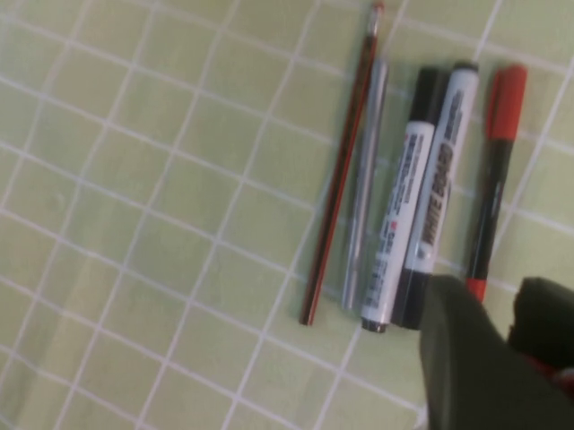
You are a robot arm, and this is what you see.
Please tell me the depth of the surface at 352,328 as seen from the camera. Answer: I'd estimate 298 millimeters.
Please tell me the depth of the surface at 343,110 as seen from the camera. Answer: I'd estimate 308 millimeters.
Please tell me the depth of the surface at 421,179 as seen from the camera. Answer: I'd estimate 283 millimeters.
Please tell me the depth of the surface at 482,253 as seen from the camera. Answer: I'd estimate 279 millimeters.
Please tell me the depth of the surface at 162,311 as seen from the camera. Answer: I'd estimate 322 millimeters.
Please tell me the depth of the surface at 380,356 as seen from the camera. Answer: I'd estimate 294 millimeters.
